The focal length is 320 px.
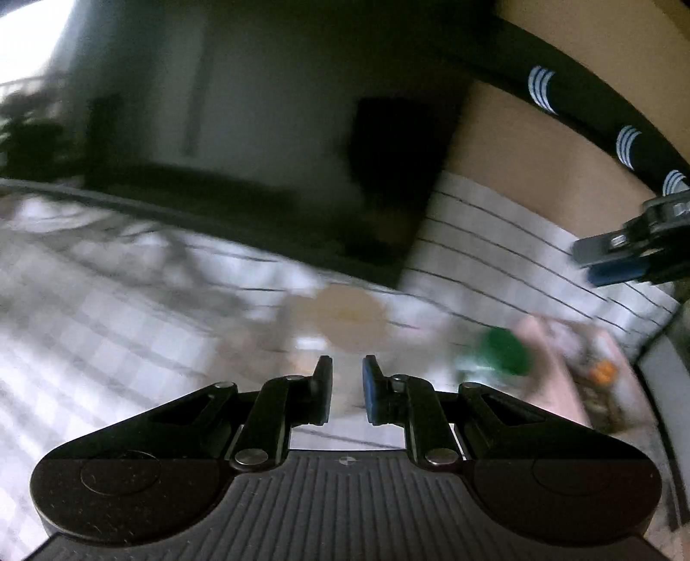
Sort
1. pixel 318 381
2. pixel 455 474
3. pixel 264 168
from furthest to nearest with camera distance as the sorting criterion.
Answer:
1. pixel 264 168
2. pixel 318 381
3. pixel 455 474

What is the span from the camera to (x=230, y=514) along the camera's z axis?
4.3 centimetres

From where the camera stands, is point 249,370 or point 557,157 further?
point 557,157

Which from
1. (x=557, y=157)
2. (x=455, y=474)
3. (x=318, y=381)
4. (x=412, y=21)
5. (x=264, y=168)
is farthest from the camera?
(x=557, y=157)

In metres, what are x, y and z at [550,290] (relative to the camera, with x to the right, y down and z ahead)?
(0.313, 0.008, 0.427)

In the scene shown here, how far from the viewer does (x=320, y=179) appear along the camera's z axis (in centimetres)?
25.6

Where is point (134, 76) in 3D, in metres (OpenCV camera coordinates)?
(-0.205, -0.200, 0.208)

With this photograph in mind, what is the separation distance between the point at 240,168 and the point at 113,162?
0.159 metres

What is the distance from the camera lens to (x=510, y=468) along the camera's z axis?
50 mm

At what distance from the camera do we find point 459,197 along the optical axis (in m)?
0.392

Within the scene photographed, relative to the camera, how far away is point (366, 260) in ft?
0.949

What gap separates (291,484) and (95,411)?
0.235m

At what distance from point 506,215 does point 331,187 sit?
0.263 m

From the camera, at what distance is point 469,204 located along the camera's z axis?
0.395 m

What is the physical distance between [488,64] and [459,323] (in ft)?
1.048

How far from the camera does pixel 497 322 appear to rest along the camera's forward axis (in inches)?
15.87

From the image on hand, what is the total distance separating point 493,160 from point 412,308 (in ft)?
0.707

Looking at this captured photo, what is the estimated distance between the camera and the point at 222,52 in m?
0.201

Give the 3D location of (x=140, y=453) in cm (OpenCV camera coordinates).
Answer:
(-4.4, 3.6, 5.1)

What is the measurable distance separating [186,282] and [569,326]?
0.516 m

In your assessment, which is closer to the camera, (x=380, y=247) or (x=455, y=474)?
(x=455, y=474)

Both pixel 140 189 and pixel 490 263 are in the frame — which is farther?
pixel 490 263

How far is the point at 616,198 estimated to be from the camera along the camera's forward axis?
34.1 centimetres
